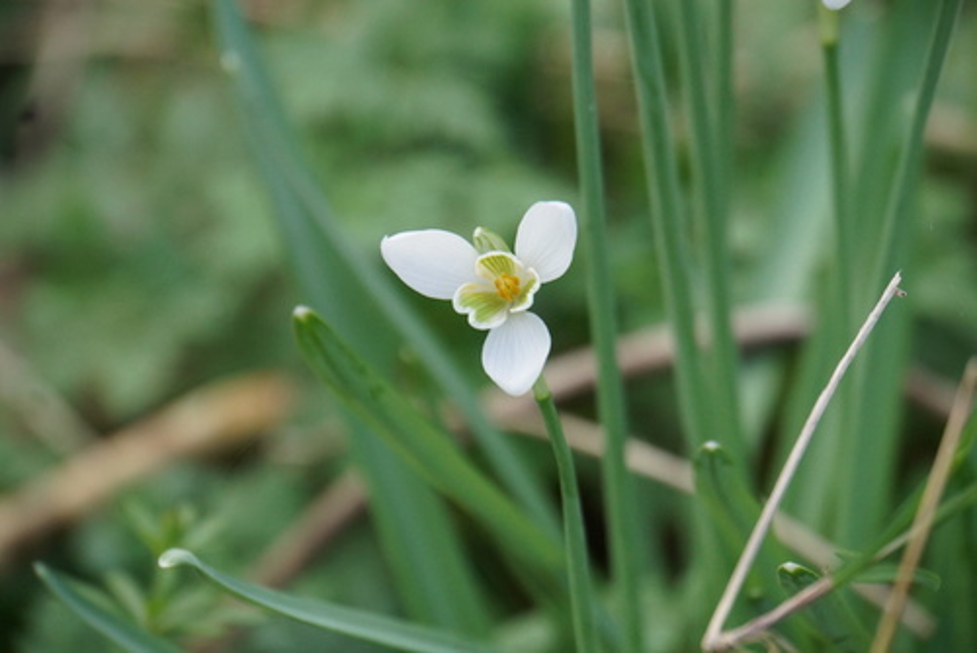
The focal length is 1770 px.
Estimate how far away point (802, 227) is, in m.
0.614
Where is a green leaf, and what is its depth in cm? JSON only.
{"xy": [421, 440], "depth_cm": 38.5}
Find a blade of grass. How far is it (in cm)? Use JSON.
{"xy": [366, 448], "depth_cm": 46.2}
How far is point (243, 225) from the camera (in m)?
0.663
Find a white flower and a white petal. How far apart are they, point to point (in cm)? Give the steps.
White flower: pixel (493, 284), depth ≈ 33.2 cm
White petal: pixel (430, 261), depth ≈ 32.7 cm
Gap across the image ≈ 1.2 cm
Depth gap = 33.2 - 32.7 = 0.5 cm
Total distance = √(gap across the image² + depth gap²) = √(1.2² + 0.5²) = 1.3 cm
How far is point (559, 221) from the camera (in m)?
0.312
